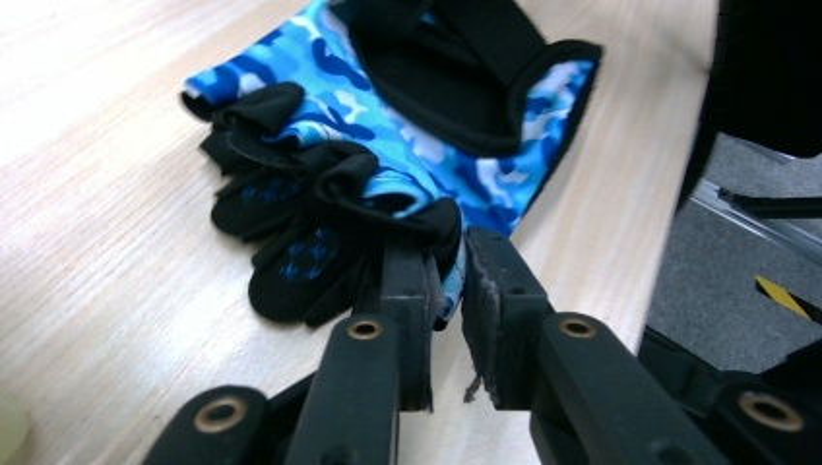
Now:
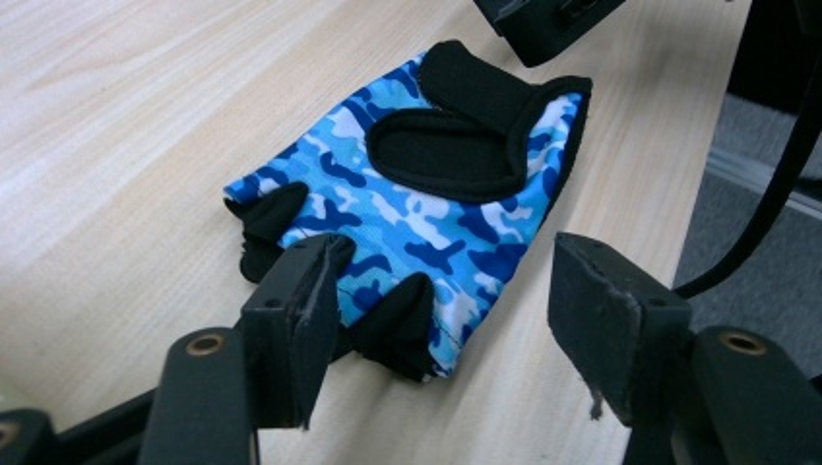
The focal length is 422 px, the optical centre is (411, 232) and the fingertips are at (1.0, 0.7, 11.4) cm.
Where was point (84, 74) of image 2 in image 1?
out of view
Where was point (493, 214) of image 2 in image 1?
[487, 171]
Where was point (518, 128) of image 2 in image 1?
[522, 84]
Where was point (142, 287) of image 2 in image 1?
[92, 230]
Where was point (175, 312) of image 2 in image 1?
[131, 260]
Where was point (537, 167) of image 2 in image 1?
[534, 132]
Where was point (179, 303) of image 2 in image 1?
[136, 250]
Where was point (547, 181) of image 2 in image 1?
[546, 149]
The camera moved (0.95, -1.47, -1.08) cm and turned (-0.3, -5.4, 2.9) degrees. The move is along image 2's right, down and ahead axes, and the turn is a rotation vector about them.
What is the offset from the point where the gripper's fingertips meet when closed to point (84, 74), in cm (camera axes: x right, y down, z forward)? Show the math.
Match in image 1: out of view, so can't triangulate
Depth ≈ 18.0 cm
Right of the camera ≈ -14.1 cm
Down from the camera ≈ -6.8 cm
From the fingertips = (right, down, depth) − fingertips = (-14.1, -6.8, 18.0) − (1.0, 0.7, 11.4) = (-15.1, -7.5, 6.6) cm
Is that point where the fingertips would close? no
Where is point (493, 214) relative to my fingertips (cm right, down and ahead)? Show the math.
Match in image 1: (487, 171)
Lens distortion: small
Corrected for the turn = (487, 171) rotated by (0.3, 5.4, -2.9) degrees = (526, 163)
Shift in y = 163 − 214 = -51 px
Pixels from centre = 163 − 232 = -69 px
Depth = (focal length × move down − pixels from centre × move ahead) ÷ shift = (422 × (-1.47) − (-69) × (-1.08)) ÷ (-51) = (-620.34 − 74.52) ÷ (-51) = -694.86 ÷ (-51) = 13.6 cm
Right of the camera = (x − centre x) × depth ÷ focal length = (493 − 411) × 13.6 ÷ 422 = 2.6 cm
Down from the camera = (y − centre y) × depth ÷ focal length = (214 − 232) × 13.6 ÷ 422 = -0.6 cm
From the fingertips = (right, down, depth) − fingertips = (2.6, -0.6, 13.6) − (1.0, 0.7, 11.4) = (1.6, -1.3, 2.2) cm
Is that point where the fingertips would close? no
